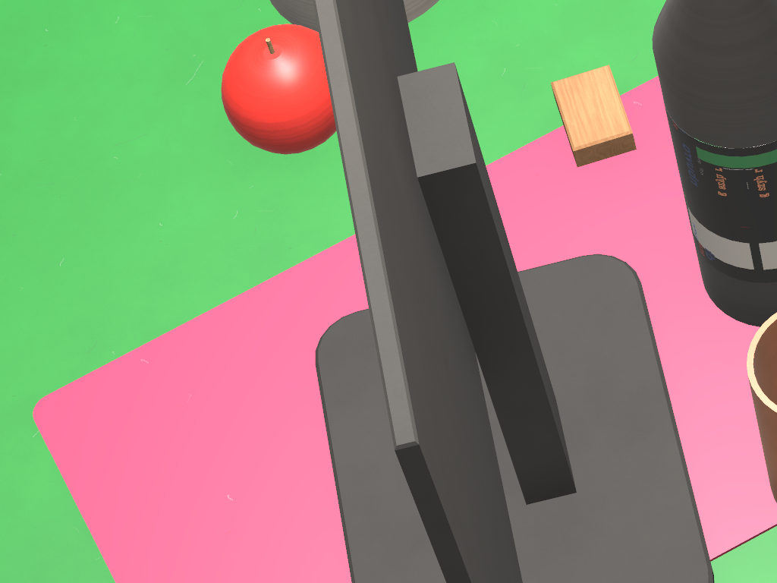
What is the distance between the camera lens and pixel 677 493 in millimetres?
1472

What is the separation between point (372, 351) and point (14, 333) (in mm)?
201

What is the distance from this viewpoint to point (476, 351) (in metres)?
1.375

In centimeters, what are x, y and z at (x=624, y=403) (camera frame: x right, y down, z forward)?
(11.5, 5.5, 150.6)

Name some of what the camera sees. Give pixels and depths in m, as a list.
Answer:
- block (593, 115): 1.601 m

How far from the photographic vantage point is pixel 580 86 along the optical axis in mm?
1614

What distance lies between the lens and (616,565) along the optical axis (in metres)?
1.456

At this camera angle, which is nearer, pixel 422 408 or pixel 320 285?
pixel 422 408

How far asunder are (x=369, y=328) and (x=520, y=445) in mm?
150

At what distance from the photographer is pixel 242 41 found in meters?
1.635

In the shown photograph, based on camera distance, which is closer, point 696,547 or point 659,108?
point 696,547

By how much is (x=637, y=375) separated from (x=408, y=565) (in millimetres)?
149

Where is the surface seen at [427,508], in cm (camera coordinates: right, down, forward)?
(1.3, 7.1, 100.0)

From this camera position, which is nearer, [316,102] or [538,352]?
[538,352]

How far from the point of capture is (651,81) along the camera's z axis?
1.627m

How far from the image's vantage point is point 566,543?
1.469 metres

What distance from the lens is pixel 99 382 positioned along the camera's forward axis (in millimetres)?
1591

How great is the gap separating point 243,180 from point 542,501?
27.6cm
